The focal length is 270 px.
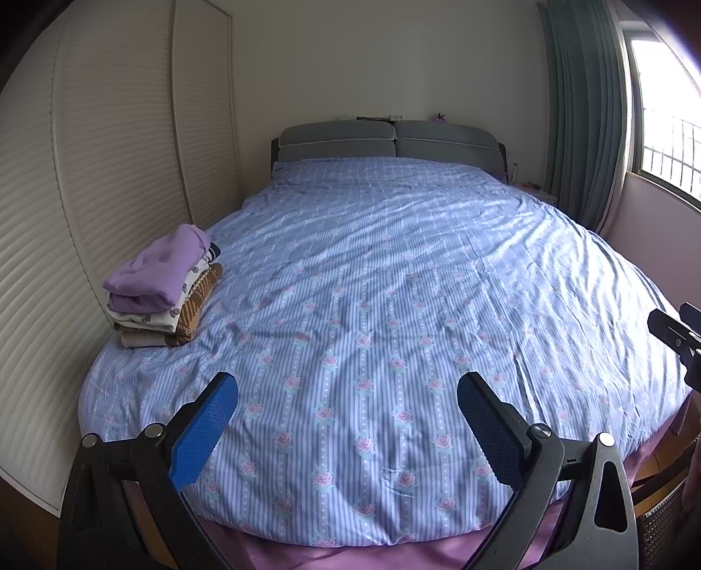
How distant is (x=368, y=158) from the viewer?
1644mm

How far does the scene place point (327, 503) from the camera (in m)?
0.249

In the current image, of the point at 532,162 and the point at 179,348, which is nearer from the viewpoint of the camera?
the point at 179,348

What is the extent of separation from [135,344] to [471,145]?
7.562ft

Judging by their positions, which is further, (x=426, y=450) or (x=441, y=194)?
(x=441, y=194)

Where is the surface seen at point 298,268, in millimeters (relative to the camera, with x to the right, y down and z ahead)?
(-111, -67, 608)

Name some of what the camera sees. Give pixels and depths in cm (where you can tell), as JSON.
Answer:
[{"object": "bed", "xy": [394, 272], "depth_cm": 57.4}, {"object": "curtain", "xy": [583, 114]}, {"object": "grey headboard", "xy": [390, 140], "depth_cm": 178.5}, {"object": "louvred wardrobe", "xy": [88, 154]}]

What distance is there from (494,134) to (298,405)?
8.580 ft

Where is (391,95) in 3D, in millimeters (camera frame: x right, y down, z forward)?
(378, -1698, 1776)

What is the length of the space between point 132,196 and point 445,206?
1475mm

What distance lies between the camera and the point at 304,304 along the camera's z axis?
509 millimetres

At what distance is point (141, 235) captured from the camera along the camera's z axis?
3.558ft

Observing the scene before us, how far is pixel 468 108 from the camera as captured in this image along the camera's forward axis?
68.93 inches

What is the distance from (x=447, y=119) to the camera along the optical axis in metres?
1.840

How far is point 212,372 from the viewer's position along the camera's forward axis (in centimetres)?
38.0

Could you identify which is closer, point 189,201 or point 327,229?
point 327,229

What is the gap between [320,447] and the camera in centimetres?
29.4

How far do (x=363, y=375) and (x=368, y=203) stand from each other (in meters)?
0.790
